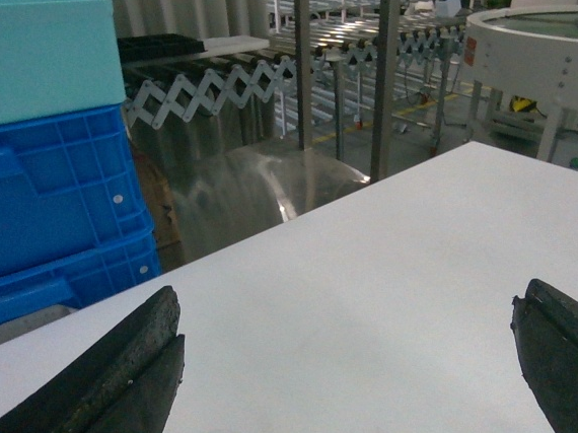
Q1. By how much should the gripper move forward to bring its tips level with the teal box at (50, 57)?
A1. 0.338m

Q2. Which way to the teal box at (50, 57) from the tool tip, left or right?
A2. left

